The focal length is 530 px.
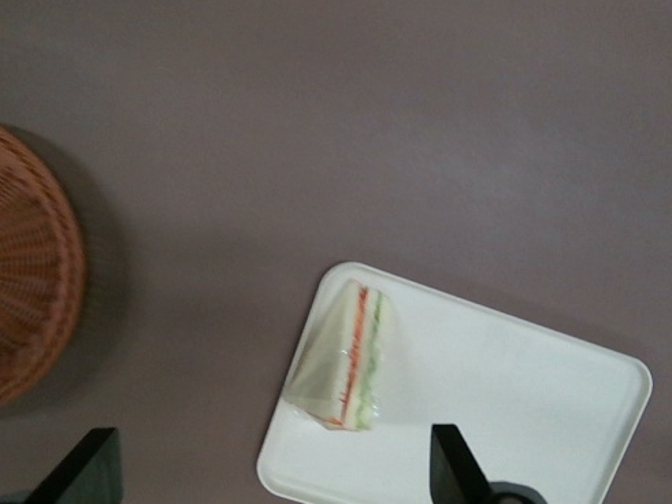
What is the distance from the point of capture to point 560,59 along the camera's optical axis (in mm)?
531

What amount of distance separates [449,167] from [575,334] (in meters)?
0.227

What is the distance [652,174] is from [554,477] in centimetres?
34.5

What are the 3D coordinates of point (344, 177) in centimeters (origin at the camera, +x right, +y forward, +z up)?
(0.8, 53.6, 7.5)

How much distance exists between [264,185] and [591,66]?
35.2 cm

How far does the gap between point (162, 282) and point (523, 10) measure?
45.3 cm

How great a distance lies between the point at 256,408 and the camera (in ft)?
1.839

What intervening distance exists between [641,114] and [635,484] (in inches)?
16.05

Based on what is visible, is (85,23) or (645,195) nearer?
(85,23)

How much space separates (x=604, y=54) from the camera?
53.2cm

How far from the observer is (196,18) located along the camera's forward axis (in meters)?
0.512

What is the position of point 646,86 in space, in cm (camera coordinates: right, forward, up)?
(31.9, 53.7, 16.9)

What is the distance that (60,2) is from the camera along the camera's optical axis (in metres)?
0.506

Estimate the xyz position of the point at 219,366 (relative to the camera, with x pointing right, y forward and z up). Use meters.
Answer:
(-0.121, 0.554, -0.119)

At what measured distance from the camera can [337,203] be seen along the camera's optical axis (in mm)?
539

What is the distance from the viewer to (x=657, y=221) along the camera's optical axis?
1.818ft

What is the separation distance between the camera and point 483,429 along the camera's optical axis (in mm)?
573

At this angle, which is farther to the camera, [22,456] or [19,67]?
[22,456]

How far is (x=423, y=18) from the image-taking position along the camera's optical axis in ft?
1.709

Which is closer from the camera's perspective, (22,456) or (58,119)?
(58,119)

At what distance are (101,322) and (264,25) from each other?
338 millimetres
